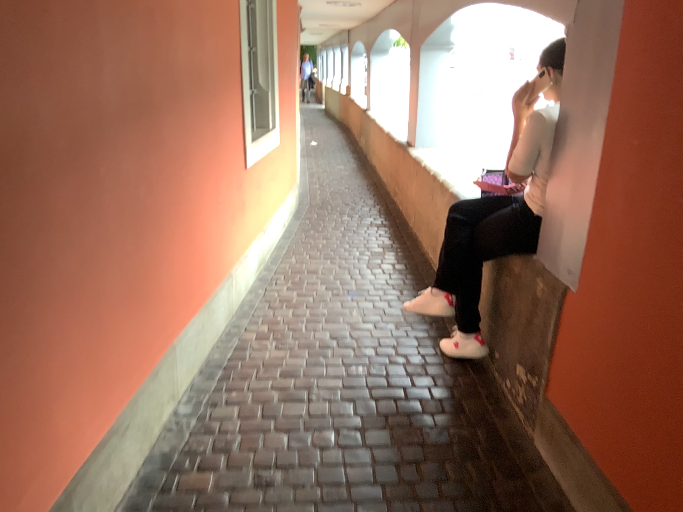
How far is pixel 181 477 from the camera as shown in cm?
195

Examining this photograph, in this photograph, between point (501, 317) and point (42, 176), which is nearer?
point (42, 176)

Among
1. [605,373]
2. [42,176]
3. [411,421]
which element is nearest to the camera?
[42,176]

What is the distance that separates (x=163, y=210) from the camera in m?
2.12

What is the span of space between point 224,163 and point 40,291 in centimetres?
164

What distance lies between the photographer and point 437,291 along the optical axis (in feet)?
8.14

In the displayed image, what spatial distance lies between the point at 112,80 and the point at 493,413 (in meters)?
1.87

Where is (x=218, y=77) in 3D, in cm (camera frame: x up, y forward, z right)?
(87, 275, -57)

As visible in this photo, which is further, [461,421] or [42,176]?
[461,421]

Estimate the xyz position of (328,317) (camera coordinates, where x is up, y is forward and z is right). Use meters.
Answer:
(-0.34, 3.19, -0.04)

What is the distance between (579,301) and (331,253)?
2556 mm

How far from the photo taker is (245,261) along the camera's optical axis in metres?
3.41

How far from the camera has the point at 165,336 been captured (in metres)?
2.21

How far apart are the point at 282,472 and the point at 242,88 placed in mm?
2214

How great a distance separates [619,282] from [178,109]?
1689 millimetres

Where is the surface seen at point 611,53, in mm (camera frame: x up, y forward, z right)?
(595, 1654, 806)

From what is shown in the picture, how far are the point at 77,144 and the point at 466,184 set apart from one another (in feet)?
10.4

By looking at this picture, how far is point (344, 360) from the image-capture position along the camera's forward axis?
2732 millimetres

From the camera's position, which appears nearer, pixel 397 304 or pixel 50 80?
pixel 50 80

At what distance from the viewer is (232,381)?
2553mm

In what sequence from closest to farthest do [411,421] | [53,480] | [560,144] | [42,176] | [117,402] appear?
1. [42,176]
2. [53,480]
3. [117,402]
4. [560,144]
5. [411,421]

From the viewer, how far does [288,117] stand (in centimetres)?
480

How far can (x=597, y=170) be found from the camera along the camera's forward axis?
1747 millimetres
